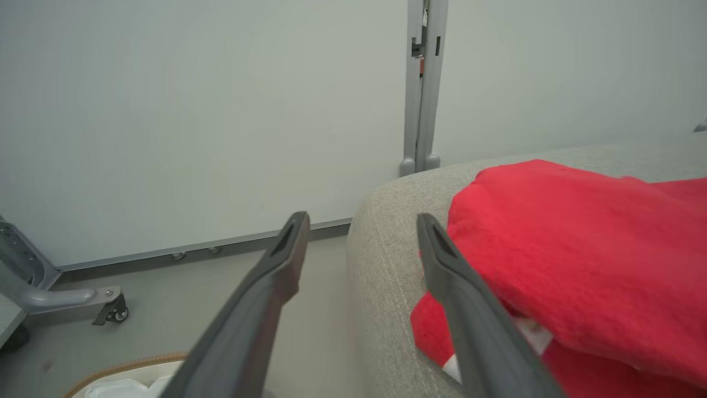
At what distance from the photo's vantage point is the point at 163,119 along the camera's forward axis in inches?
20.78

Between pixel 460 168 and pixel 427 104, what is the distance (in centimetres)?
27.4

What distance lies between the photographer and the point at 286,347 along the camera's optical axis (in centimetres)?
54.2

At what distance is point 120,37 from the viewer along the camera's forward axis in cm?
44.2

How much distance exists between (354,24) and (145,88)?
1.350ft

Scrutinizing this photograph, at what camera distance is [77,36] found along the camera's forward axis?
0.427m

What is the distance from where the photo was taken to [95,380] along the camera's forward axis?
0.374 metres

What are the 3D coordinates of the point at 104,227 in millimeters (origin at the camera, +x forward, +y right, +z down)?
(630, -599, 72)

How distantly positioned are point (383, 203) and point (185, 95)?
0.443 meters

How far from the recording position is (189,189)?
0.620m

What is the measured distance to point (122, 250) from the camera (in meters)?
0.673

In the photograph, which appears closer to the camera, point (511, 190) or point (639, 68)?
point (511, 190)

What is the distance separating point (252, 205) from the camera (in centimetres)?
67.3

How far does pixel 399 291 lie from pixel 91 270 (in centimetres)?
95.3

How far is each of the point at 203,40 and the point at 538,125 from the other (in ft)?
2.572

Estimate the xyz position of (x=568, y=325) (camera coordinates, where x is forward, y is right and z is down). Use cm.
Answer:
(12.1, 9.9, 5.9)

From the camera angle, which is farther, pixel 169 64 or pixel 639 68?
pixel 639 68

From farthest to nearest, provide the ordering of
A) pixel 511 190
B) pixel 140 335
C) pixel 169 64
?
pixel 140 335
pixel 169 64
pixel 511 190

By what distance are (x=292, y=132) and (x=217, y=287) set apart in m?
0.436

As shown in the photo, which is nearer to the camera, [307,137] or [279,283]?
[279,283]

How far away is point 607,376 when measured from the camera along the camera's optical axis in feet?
0.419

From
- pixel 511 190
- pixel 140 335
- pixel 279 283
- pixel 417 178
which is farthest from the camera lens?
pixel 140 335

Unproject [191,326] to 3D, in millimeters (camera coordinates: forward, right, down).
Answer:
(594, -361, 289)
